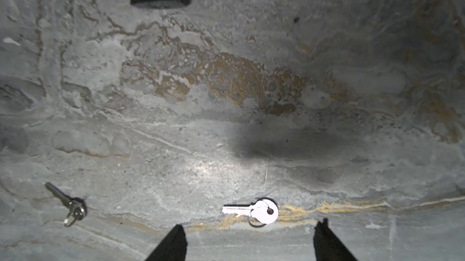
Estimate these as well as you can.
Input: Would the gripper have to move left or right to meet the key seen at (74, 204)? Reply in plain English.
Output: For the key seen at (74, 204), it's left.
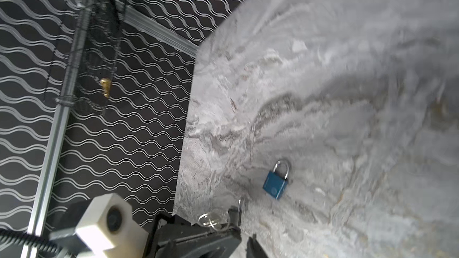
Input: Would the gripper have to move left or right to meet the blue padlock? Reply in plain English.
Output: For the blue padlock, it's right.
